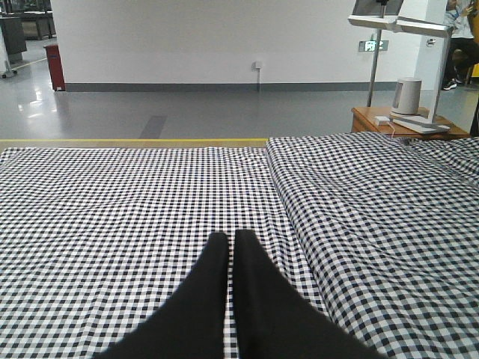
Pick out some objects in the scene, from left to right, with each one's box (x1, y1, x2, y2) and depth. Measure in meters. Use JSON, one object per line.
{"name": "black white checkered tablecloth", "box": [0, 148, 323, 358], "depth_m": 0.896}
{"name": "black white checkered tablecloth", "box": [266, 132, 479, 358], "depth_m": 0.808}
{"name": "white cylindrical container", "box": [391, 77, 421, 115], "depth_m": 1.815}

